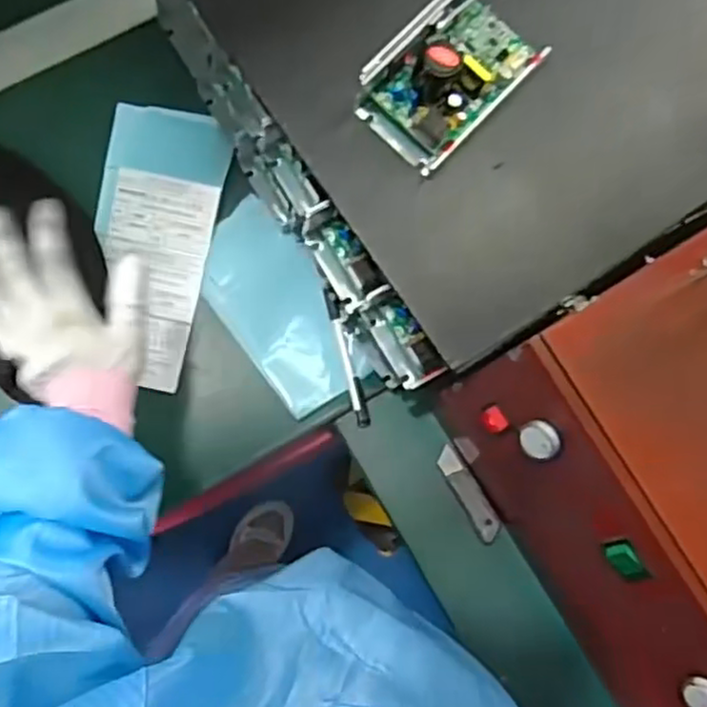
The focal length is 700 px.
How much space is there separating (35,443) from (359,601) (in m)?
0.21

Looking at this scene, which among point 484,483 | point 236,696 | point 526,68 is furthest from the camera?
point 484,483

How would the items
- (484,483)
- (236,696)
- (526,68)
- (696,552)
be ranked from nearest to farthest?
(236,696), (696,552), (526,68), (484,483)

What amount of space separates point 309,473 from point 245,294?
2.283 ft

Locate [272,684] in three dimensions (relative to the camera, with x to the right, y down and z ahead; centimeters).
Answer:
(-3.6, 14.4, 29.6)

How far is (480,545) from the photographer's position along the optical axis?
0.58 m

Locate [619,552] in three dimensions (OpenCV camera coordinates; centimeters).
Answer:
(17.7, 13.3, 47.0)

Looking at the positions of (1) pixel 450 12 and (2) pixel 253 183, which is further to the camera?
(2) pixel 253 183

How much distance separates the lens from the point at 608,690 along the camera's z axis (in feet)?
1.86

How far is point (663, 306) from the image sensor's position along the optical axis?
454 mm

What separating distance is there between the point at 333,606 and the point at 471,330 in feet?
0.67

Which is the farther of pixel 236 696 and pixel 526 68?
pixel 526 68

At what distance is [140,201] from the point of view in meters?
0.59

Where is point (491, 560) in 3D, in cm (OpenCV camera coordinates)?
(11.4, 17.3, 58.2)

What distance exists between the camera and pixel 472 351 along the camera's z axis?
1.561ft

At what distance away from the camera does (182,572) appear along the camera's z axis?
119.1 centimetres

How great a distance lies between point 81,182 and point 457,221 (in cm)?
32.2

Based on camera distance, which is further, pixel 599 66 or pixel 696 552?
pixel 599 66

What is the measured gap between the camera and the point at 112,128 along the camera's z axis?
1.984 ft

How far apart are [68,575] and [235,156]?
377mm

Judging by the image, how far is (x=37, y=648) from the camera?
32.4cm

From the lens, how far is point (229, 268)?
1.945 ft

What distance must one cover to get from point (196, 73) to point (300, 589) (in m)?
0.44
